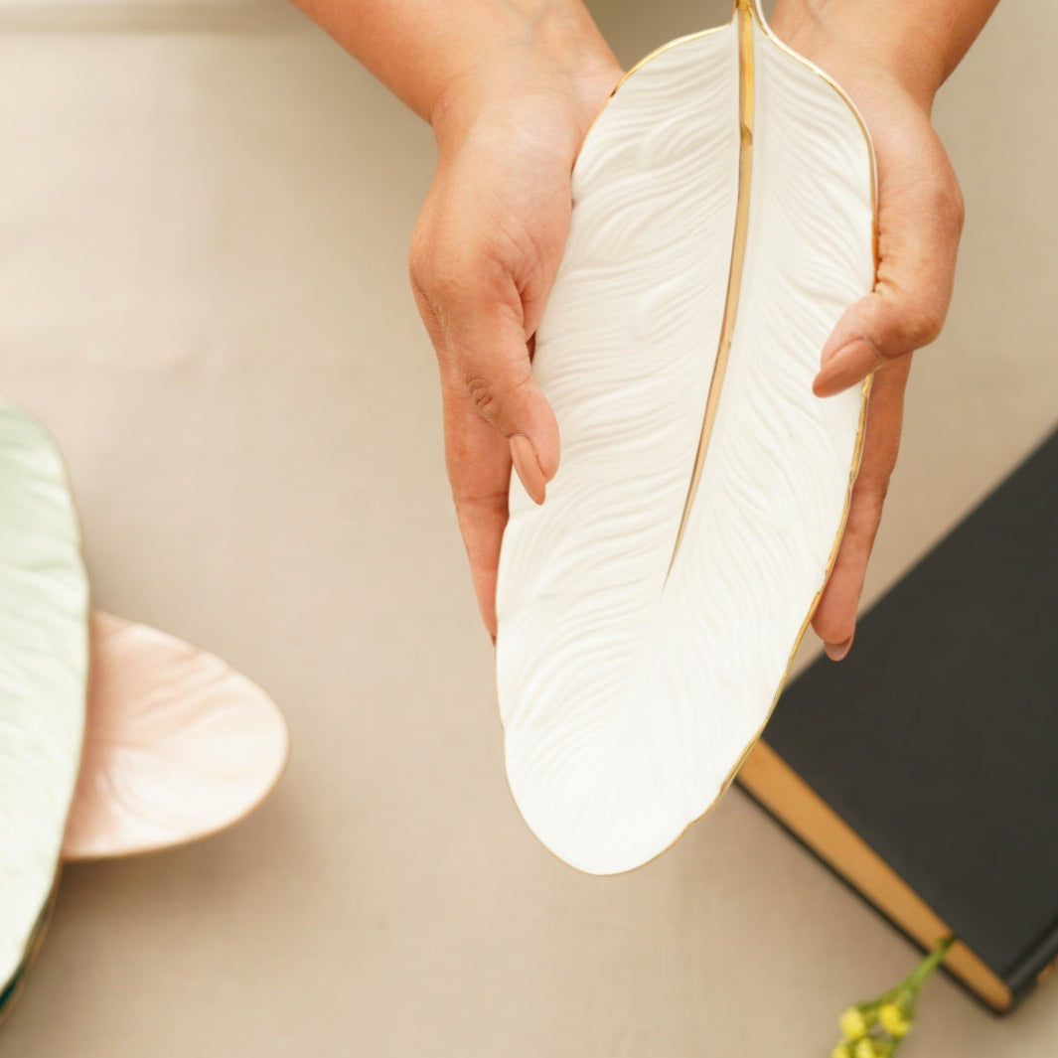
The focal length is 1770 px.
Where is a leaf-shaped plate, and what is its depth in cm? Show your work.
Location: (166, 744)
Endpoints: (136, 851), (194, 647)
Size in the image = √((194 - 136)² + (851 - 647)²) = 212 px
Physical size ≈ 8.5 cm
Depth = focal length · physical size / size in the image = 1770 · 8.5 / 212 = 71.0 cm
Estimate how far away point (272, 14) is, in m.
0.90
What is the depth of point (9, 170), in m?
0.87
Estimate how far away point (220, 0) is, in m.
0.90
